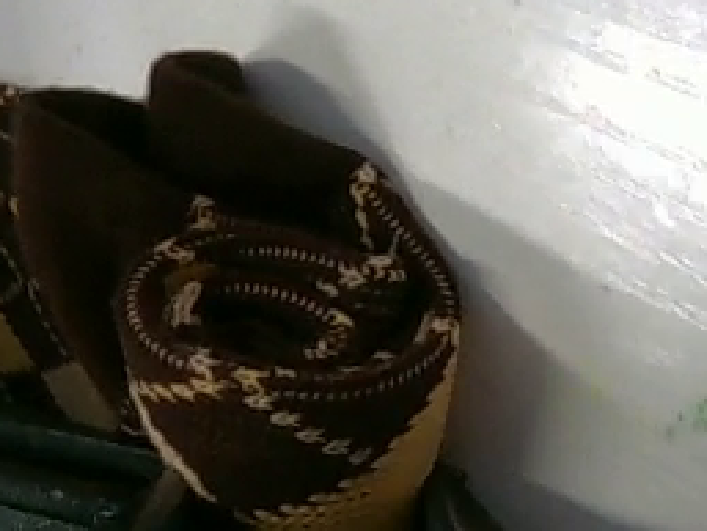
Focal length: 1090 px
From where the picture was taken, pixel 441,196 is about 13.6 centimetres away.
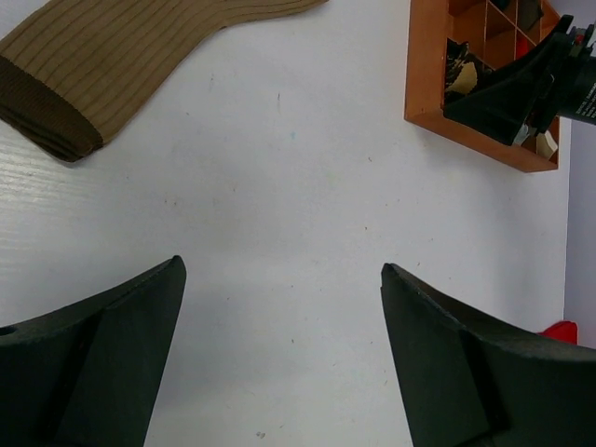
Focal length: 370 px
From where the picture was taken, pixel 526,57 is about 38.8 centimetres away.
